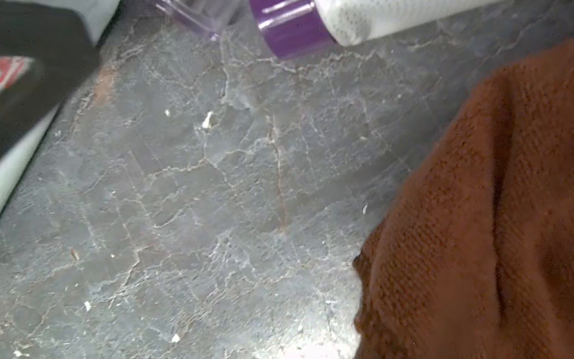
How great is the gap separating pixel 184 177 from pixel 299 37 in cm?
8.3

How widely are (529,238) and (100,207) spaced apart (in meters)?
0.186

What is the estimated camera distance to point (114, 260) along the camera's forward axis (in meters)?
0.207

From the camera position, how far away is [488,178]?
9.9 centimetres

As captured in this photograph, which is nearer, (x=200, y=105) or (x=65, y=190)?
(x=200, y=105)

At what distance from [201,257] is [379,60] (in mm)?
108

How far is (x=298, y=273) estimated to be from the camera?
0.524 feet

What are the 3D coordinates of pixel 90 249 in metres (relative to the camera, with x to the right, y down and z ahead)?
(-0.090, 0.032, 0.213)

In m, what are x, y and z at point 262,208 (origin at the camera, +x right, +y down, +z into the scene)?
(-0.008, 0.011, 0.164)

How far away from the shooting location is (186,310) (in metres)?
0.190

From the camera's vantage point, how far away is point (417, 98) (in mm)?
129

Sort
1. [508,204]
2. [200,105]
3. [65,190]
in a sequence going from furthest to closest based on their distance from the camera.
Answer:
[65,190] > [200,105] > [508,204]

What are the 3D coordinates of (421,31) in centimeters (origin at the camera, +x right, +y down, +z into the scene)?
(4.5, -4.6, 12.6)

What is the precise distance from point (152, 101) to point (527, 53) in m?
0.148

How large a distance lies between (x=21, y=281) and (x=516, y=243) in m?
0.246

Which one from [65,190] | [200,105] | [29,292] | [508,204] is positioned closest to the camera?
[508,204]

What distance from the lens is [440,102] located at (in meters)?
0.126

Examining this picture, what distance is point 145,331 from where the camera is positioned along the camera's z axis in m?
0.203

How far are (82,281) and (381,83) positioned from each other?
0.174 m

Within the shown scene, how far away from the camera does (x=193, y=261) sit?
184 millimetres

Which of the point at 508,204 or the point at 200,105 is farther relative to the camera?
the point at 200,105

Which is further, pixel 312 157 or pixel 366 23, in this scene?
pixel 312 157

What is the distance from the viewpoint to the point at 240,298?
17.5 cm
